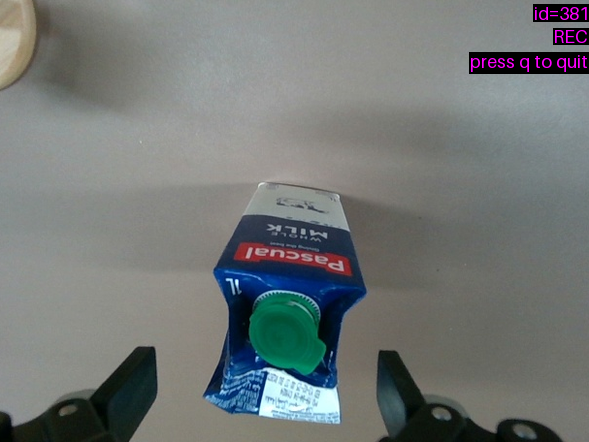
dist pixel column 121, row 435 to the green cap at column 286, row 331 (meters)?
0.071 m
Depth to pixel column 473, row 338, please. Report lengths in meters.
0.392 m
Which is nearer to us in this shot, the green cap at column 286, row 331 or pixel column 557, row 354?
the green cap at column 286, row 331
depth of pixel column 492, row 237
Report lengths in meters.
0.358 m
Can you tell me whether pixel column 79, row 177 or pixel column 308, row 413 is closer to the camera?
pixel column 308, row 413
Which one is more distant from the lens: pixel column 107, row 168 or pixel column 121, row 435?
pixel column 107, row 168
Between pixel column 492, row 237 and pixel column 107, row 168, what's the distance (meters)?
0.368 m
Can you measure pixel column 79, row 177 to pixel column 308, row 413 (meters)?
0.303 m
